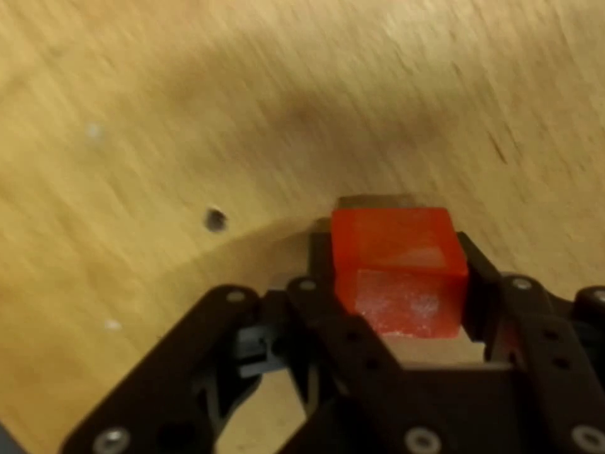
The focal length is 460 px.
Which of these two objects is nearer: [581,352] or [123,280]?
[581,352]

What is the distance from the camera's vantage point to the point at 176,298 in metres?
0.207

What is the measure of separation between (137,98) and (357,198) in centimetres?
9.5

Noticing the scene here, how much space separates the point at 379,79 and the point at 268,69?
0.137 feet

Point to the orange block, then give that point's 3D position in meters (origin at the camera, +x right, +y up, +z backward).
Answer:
[401,278], at (0.030, -0.016, -0.140)

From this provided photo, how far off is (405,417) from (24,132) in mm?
189

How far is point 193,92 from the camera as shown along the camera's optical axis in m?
0.180

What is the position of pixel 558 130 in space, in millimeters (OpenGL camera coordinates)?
(96, 36, -172)

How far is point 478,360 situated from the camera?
0.204m

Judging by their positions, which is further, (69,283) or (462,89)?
(69,283)

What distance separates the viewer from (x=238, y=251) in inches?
7.77

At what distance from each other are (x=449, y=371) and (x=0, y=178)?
196 mm

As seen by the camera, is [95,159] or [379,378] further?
[95,159]

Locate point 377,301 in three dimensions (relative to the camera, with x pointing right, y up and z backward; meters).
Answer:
(0.024, -0.023, -0.144)

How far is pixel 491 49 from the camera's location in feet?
0.545

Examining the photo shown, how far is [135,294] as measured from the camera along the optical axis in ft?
0.682

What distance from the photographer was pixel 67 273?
208mm

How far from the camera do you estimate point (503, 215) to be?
7.21 inches
